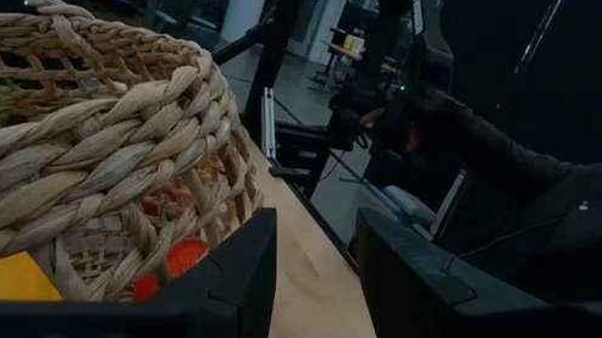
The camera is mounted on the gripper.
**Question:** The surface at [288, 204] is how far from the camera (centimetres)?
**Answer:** About 62.3 cm

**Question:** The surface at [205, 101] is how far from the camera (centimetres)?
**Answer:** About 14.9 cm

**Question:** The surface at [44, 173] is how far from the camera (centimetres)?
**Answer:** About 10.3 cm

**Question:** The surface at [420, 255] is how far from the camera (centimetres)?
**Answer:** About 7.7 cm

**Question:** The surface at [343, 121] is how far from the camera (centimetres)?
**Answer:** About 86.6 cm

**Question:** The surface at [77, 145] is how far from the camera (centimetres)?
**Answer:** About 10.8 cm

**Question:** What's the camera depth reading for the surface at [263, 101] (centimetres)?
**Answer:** About 78.8 cm

